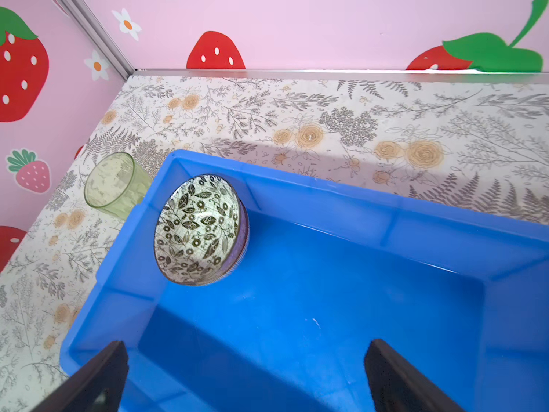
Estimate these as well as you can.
Please report the distance between the fingertips and the blue plastic bin @ (474, 289). Answer: 0.260 m.
Do we move right or left to line up with the black-floral bowl @ (203, 221)? Answer: Left.
